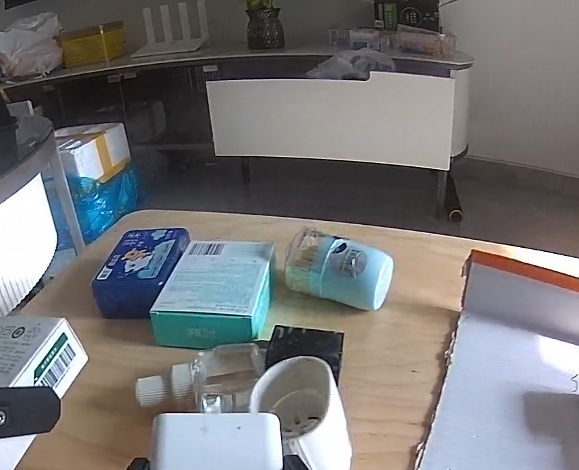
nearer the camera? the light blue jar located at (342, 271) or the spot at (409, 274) the light blue jar located at (342, 271)
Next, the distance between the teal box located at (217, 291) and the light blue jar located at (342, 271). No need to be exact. about 8 centimetres
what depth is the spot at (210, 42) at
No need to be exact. about 154 centimetres
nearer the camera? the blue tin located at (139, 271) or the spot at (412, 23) the blue tin located at (139, 271)
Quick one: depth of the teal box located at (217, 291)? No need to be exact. about 33 centimetres
